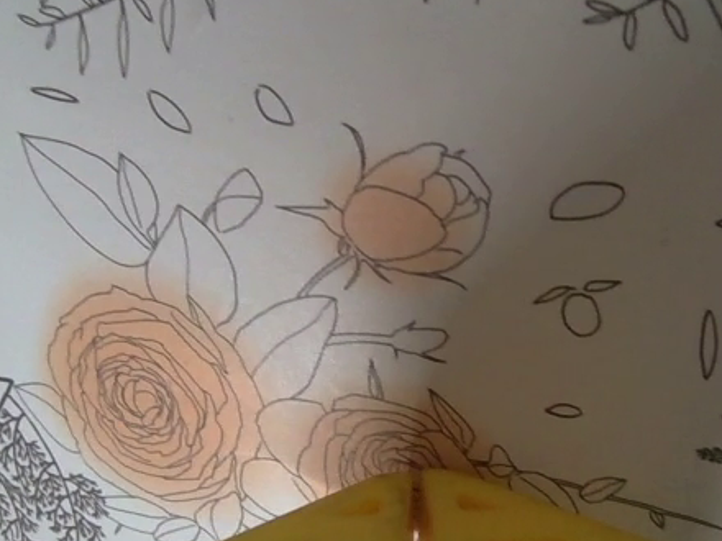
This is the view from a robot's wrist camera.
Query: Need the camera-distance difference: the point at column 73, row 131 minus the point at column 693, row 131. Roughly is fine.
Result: 3 cm.
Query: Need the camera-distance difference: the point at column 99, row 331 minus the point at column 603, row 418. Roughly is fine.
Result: 3 cm.
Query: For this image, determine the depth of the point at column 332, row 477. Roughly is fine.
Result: 10 cm.
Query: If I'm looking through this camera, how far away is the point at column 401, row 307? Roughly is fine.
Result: 8 cm.
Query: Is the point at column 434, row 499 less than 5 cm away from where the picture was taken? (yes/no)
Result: No.
